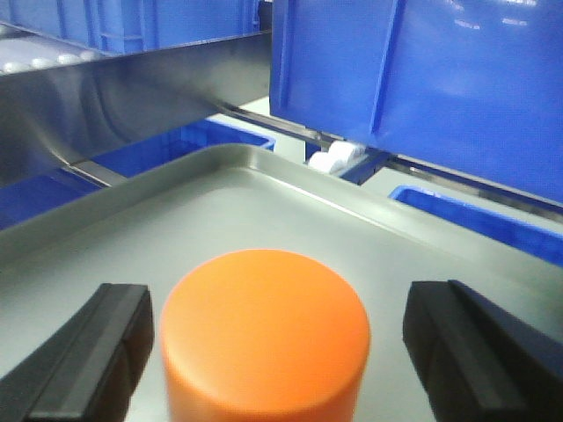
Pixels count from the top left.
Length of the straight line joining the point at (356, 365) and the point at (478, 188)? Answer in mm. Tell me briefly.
The 3D distance between the point at (356, 365) and the point at (478, 188) comes to 317 millimeters.
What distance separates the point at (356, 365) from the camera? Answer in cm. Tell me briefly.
The point at (356, 365) has a depth from the camera of 10.2 centimeters.
